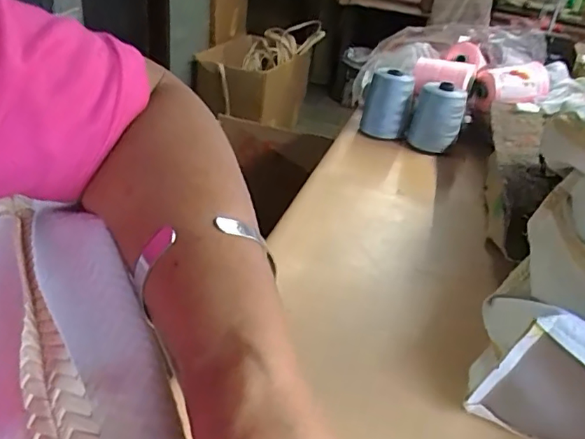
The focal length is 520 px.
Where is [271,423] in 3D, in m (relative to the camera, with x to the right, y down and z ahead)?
(-0.005, 0.051, 0.130)

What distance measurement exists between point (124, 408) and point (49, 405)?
0.079ft

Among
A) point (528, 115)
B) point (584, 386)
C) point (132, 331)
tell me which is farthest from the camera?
point (528, 115)

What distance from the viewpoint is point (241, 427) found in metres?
0.130

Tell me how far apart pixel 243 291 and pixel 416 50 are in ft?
3.836

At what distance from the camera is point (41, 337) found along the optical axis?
7.42 inches

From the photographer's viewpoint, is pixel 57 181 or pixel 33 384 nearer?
pixel 33 384

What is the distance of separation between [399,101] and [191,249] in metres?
0.790

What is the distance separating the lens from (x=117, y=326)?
0.194 m

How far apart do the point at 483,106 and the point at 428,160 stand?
0.586 ft

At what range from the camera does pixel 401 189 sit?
78.9 cm

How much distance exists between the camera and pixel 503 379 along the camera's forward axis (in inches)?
16.27

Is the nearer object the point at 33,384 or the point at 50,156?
the point at 33,384

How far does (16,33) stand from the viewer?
0.650 feet

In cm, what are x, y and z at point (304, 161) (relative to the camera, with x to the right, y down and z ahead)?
(2.7, -12.7, 115.0)

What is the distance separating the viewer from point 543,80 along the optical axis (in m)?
0.971

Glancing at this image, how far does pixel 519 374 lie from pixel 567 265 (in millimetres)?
129

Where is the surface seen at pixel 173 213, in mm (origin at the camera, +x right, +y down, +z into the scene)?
(-46, -2, 202)

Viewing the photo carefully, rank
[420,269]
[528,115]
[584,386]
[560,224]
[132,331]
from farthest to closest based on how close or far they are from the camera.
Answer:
[528,115]
[420,269]
[560,224]
[584,386]
[132,331]

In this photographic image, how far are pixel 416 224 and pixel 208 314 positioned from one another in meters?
0.570

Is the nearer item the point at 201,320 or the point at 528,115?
the point at 201,320

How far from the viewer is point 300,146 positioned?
1.176 metres

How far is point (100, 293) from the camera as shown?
20.6 centimetres
